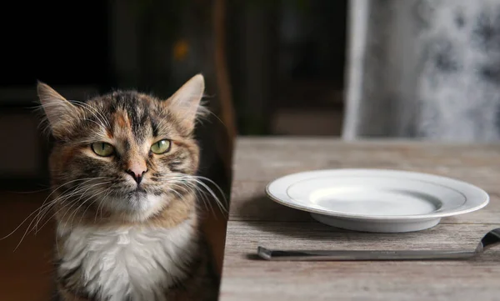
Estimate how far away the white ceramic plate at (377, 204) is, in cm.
90.6
